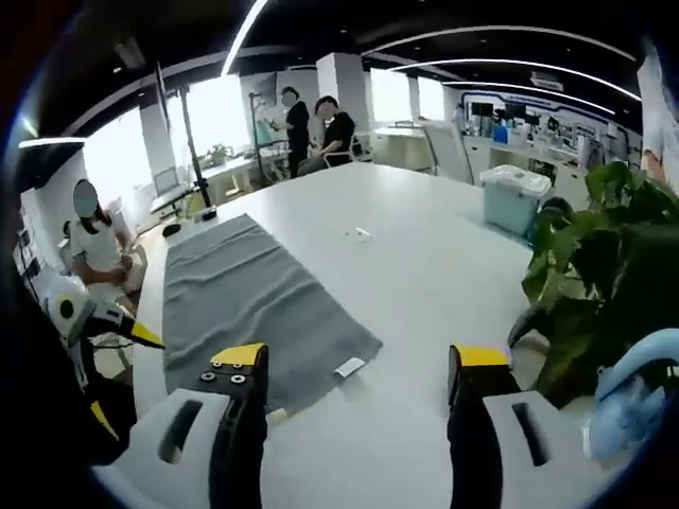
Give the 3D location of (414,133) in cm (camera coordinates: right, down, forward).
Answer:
(97.6, -177.8, 309.5)

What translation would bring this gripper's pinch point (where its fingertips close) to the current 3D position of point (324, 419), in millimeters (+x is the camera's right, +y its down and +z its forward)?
(-43, 141, 70)

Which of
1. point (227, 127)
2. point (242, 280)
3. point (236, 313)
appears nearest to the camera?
point (236, 313)

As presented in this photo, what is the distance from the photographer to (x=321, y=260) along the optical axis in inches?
18.37

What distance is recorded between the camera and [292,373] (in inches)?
9.95

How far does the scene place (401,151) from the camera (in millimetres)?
3286

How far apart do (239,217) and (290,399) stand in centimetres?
67.8

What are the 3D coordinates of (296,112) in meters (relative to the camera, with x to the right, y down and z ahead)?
(-0.698, -1.692, 2.413)

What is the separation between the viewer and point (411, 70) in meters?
4.757

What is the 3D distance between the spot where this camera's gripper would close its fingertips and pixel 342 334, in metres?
0.192

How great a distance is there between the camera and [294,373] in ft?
0.831

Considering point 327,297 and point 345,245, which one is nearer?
point 327,297

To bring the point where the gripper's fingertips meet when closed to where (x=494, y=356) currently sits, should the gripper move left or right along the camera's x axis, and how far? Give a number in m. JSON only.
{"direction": "right", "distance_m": 0.057}

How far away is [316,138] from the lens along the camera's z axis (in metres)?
4.240

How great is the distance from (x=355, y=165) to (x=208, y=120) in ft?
13.661

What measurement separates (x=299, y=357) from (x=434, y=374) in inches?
7.04

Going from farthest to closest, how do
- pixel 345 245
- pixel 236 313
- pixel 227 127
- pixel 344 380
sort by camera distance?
pixel 227 127 > pixel 345 245 > pixel 236 313 > pixel 344 380

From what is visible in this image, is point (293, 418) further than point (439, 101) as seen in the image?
No

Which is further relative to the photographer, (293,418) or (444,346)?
(444,346)

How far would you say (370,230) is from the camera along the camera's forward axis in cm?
55.2

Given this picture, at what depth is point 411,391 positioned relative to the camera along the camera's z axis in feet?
0.715

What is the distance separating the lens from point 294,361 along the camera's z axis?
0.270 metres

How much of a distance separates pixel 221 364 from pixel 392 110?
6128 mm

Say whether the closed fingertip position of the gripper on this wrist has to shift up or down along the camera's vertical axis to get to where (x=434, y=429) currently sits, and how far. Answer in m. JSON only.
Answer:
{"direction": "down", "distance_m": 0.144}

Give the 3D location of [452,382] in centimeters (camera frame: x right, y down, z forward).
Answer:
(4.6, 6.3, 8.2)

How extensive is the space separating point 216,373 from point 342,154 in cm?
250.1

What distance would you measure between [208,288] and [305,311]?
242 mm
